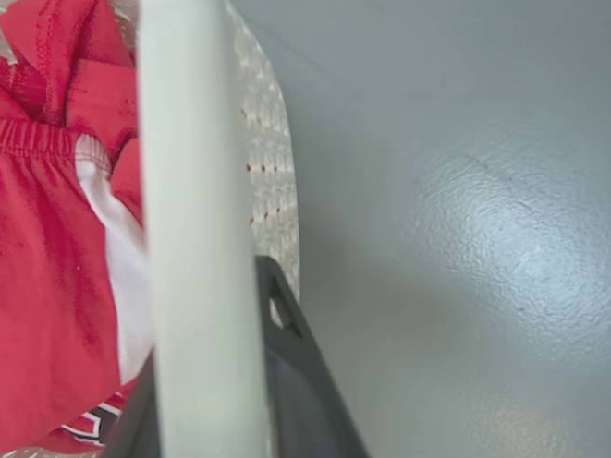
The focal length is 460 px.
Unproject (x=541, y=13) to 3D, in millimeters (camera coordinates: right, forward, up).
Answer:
(83, 179, 77)

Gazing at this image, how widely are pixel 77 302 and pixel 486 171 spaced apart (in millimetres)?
157

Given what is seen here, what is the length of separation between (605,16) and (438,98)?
6.0cm

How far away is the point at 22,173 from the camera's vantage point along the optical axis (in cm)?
13.8

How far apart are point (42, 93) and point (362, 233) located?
0.136m

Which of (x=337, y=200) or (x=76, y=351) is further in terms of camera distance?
(x=337, y=200)

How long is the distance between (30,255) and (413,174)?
0.477ft

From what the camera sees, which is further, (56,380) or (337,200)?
(337,200)

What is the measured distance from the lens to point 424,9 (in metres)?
0.184

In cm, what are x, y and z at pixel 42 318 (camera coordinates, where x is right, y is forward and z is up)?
(-8.4, 13.4, -2.9)

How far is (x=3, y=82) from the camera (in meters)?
0.148

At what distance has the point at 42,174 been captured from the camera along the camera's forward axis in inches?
5.56

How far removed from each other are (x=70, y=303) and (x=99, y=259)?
0.017 metres

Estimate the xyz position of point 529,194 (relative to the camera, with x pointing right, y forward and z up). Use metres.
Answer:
(0.082, 0.187, 0.013)

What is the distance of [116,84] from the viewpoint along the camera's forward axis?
150 mm

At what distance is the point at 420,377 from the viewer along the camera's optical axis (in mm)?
200

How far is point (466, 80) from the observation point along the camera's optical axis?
0.606 ft

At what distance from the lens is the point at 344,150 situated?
0.193 m

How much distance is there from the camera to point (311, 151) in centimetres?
19.4

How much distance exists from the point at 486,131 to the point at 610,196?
4.8 centimetres
